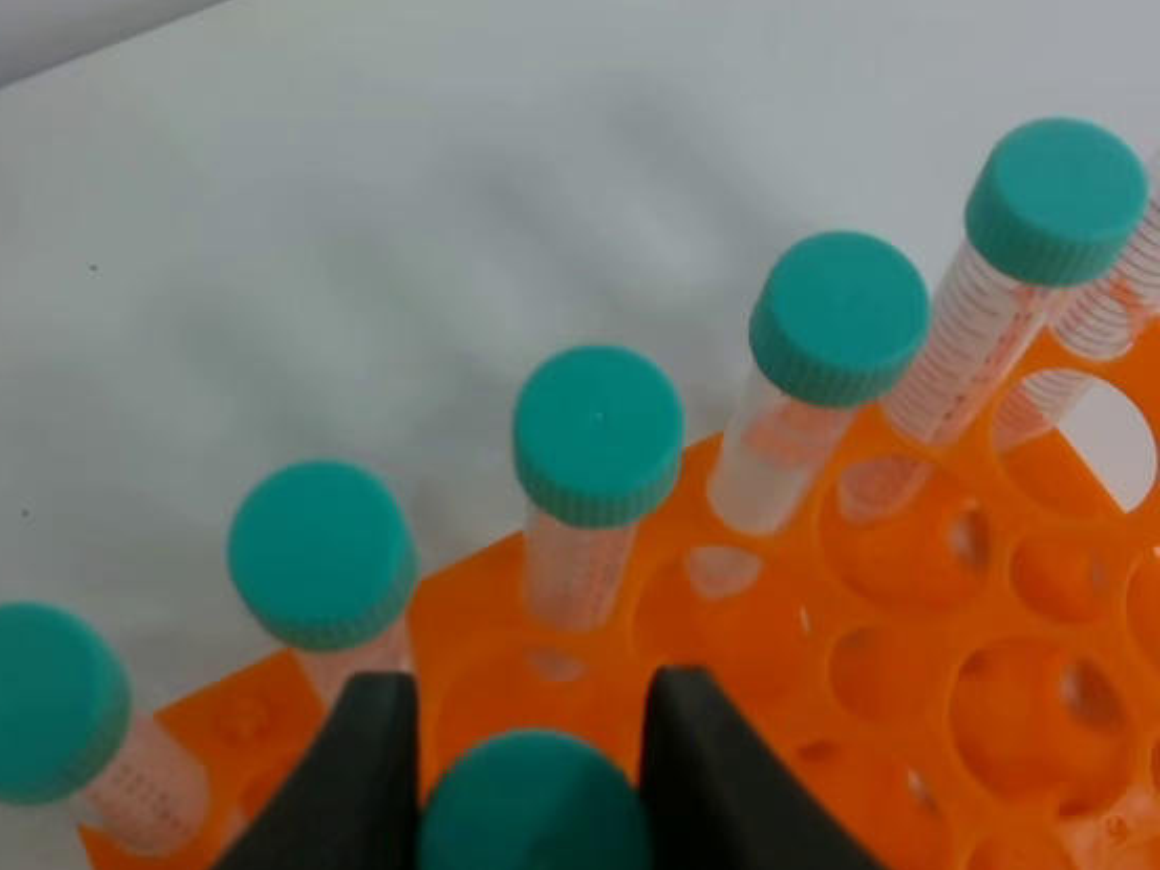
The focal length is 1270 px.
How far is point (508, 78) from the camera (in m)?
0.346
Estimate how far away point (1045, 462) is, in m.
0.240
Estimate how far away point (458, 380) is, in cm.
30.2
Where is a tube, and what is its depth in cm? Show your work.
Location: (533, 847)
Edges: (418, 839), (649, 839)
Span in the image = 649 − 418 = 231 px
Actual span ≈ 1.9 cm
Distance from the camera = focal length × actual span ÷ span in the image = 1270 × 1.9 ÷ 231 = 10.4 cm
